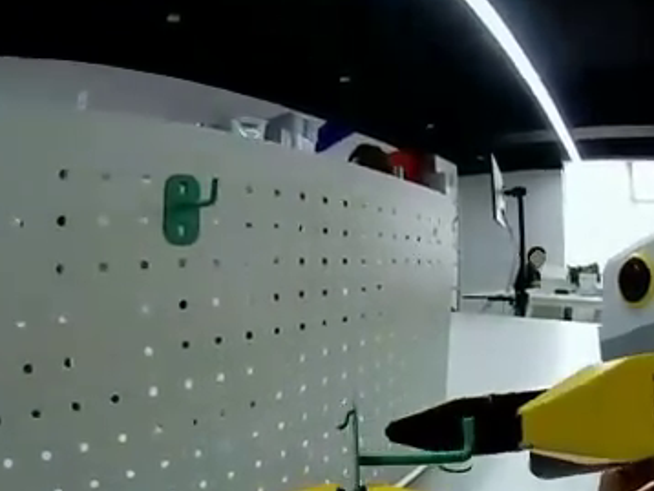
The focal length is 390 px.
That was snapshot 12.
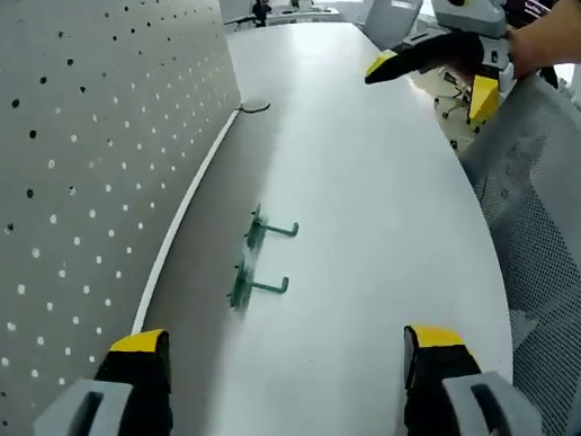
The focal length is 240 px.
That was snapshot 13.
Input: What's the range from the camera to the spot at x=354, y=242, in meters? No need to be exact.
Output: 0.2
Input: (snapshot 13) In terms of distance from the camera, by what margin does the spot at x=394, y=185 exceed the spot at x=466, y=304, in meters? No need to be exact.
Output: 0.1
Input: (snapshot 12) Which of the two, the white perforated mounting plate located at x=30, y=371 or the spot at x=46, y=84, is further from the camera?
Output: spot at x=46, y=84
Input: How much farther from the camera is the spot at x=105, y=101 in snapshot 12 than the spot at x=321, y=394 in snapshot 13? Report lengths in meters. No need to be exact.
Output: 2.2
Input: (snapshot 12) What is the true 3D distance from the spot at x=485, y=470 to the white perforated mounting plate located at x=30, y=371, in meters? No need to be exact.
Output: 0.5
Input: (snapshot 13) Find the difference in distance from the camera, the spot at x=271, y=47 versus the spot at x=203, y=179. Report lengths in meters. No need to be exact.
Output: 0.5
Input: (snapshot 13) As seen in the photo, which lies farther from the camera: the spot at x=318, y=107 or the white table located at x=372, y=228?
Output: spot at x=318, y=107
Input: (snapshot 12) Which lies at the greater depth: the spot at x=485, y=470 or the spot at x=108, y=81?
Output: spot at x=108, y=81
